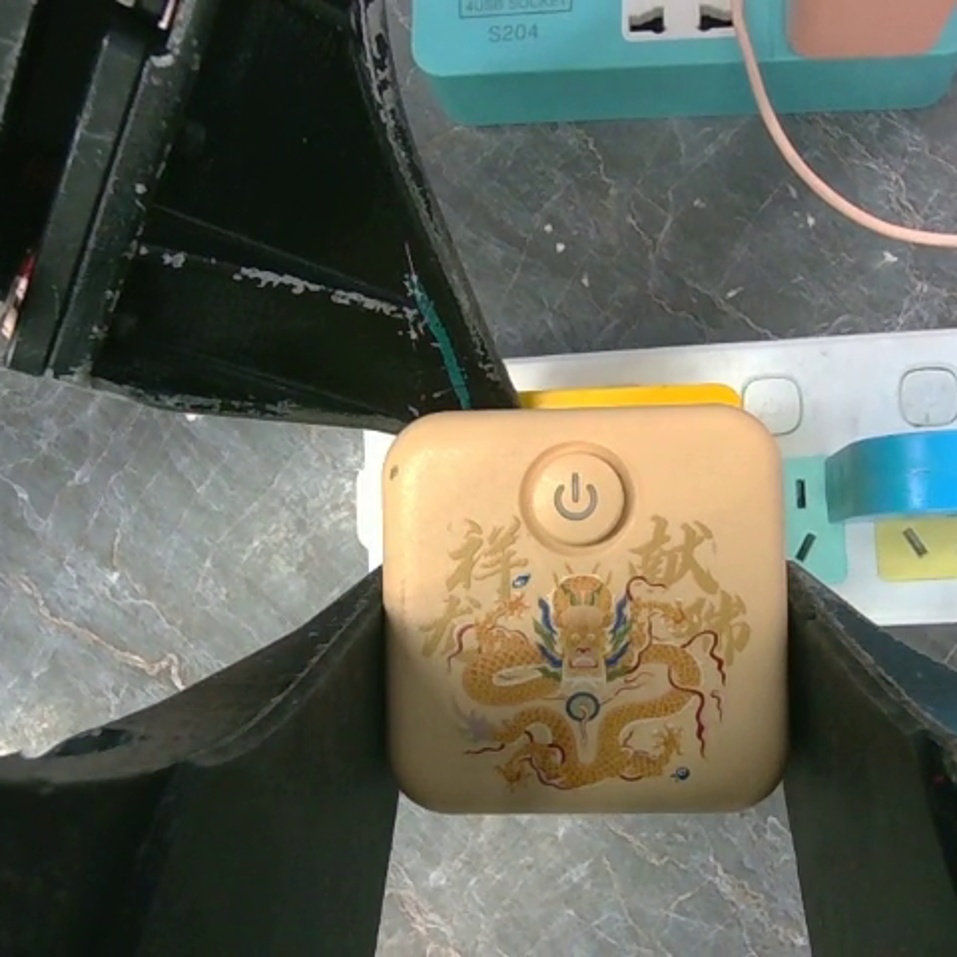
> Suppose a depth sensor's output is colored so far things are bright and near things are dark. Which of the white power strip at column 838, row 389 or the beige cube plug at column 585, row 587 shows up darker?
The beige cube plug.
> If a flash went off at the camera, which object would its light reach first, the white power strip or the beige cube plug?
The beige cube plug.
> Which of the white power strip or the beige cube plug survives longer if the picture is cropped upward from its bottom?
The white power strip.
> Is the x-value of the beige cube plug larger than that of the white power strip in the image?
No.
> Cropping steadily from the left border, which object starts losing pixels first: the white power strip or the beige cube plug?
The beige cube plug.
> Suppose the gripper picks items starting from the bottom of the frame and working up. Which of the white power strip or the beige cube plug does it pick second?
The white power strip.
